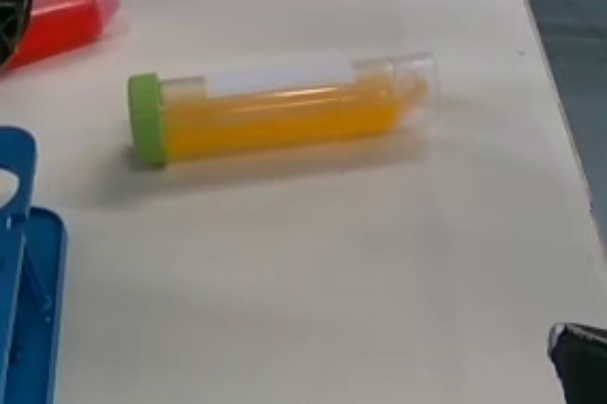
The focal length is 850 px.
What gripper opening do I need for the yellow tube at pixel (263, 110)?
Answer: I'd estimate 2.8 centimeters.
Measure longest side of the yellow tube at pixel (263, 110).
Answer: My estimate is 11.8 centimeters.
